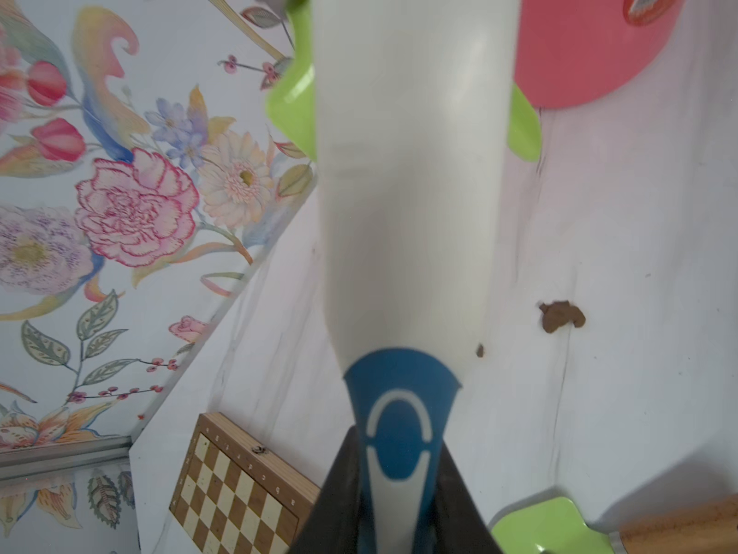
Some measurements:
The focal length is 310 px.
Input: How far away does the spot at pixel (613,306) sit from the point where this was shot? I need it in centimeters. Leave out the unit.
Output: 23.6
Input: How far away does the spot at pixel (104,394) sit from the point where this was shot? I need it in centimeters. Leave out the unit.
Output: 56.6
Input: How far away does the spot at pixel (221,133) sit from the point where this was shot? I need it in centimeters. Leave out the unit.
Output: 42.9
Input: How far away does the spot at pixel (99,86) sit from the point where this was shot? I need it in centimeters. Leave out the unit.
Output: 34.6
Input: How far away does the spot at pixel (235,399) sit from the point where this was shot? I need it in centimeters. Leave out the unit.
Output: 47.5
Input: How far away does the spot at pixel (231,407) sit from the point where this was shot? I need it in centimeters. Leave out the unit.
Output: 47.4
